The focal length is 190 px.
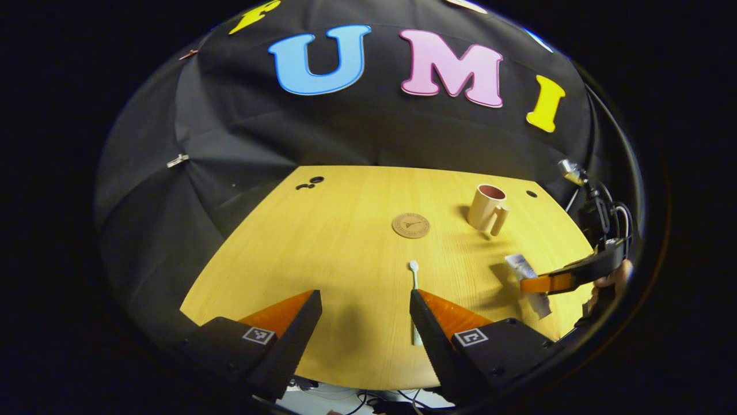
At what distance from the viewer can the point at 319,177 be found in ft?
2.104

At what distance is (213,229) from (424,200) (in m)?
0.773

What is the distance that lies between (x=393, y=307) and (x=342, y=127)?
1.994 ft

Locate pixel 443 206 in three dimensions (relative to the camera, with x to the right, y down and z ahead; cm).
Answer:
(20.5, -1.6, 47.6)

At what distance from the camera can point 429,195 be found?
1.728 ft

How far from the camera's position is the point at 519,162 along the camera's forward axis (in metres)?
0.552

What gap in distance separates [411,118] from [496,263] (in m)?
0.538

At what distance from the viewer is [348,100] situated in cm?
48.8

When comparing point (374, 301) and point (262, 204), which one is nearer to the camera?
point (374, 301)

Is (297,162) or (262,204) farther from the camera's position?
(297,162)

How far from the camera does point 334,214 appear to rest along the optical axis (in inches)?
18.17

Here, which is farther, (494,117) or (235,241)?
(494,117)

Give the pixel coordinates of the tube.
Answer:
[525,270]

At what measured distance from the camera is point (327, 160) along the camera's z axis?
69.6cm

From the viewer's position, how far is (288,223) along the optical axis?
0.429 meters

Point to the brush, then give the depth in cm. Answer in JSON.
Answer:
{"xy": [414, 282], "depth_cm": 28.9}

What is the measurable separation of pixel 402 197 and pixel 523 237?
0.369 m

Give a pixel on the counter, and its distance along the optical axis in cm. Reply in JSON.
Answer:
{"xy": [346, 242], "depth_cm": 37.8}

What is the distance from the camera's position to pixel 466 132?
53.3 centimetres

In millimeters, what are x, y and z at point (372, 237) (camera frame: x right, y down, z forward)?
(9, 62, 392)
